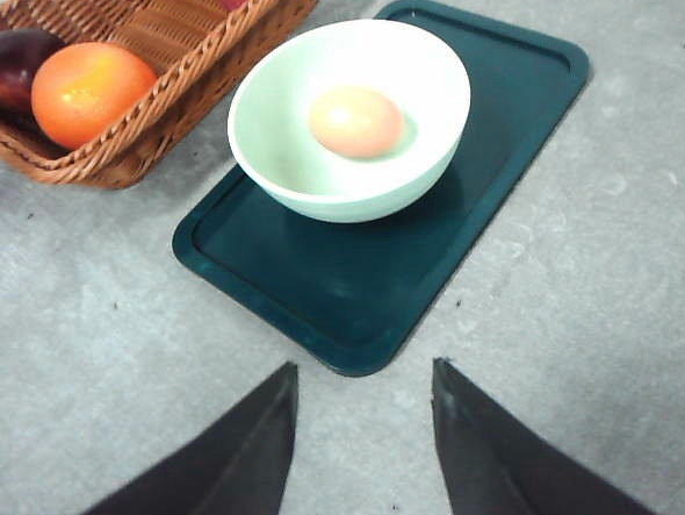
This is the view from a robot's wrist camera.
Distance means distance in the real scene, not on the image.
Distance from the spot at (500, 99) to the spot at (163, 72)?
About 256 mm.
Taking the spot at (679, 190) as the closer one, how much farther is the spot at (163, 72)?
About 120 mm.
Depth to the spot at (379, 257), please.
About 305 mm.
